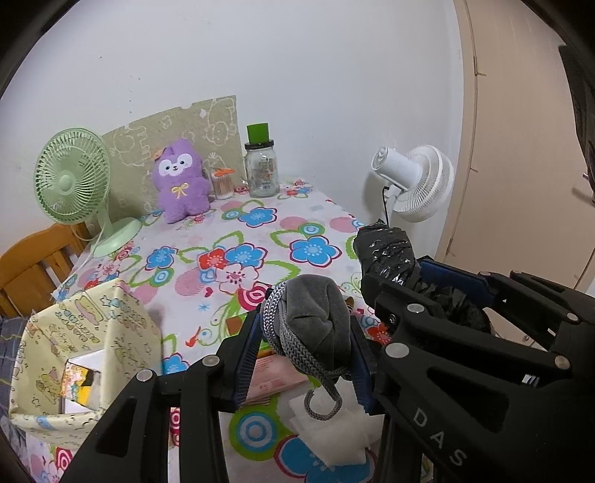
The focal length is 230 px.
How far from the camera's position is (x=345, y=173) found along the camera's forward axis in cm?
77.5

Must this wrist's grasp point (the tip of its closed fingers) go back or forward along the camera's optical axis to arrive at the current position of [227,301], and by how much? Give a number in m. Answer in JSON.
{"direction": "forward", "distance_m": 0.158}

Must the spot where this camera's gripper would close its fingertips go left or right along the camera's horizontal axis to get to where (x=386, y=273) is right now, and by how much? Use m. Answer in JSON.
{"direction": "right", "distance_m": 0.049}

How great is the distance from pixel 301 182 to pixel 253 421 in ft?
1.949

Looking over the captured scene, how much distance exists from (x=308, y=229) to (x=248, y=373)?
35.2 centimetres

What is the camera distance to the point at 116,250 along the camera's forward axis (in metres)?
0.423

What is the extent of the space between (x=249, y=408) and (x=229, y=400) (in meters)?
0.148

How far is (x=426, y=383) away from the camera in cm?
4.4

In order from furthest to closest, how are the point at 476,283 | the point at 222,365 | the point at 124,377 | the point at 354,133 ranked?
the point at 354,133 → the point at 124,377 → the point at 476,283 → the point at 222,365

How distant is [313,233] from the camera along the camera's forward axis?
40.9cm

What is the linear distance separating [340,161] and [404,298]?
0.743m

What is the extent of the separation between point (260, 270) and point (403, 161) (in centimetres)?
58.4

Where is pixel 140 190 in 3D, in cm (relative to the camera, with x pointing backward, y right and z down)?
(-53.2, -46.7, -20.3)

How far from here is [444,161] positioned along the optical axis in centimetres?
57.1

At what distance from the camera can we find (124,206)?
530mm

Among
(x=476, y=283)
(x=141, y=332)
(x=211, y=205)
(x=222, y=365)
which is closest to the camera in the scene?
(x=222, y=365)

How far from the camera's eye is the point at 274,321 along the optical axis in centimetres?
9.5

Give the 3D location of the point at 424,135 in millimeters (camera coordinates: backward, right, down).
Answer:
(-786, 547, -542)

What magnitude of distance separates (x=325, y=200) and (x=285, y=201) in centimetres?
9.6

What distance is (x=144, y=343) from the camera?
0.181 metres

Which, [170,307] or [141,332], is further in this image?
[170,307]

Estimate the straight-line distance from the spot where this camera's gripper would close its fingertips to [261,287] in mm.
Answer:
183

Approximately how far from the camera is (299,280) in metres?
0.098

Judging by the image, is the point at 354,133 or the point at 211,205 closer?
the point at 211,205

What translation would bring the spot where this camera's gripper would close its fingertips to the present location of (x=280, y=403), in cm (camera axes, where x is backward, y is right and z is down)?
(-5.1, -1.7, 9.9)

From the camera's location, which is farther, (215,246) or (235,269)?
(215,246)

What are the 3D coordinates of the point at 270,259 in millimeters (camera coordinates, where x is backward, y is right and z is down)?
(-354, -45, 1)
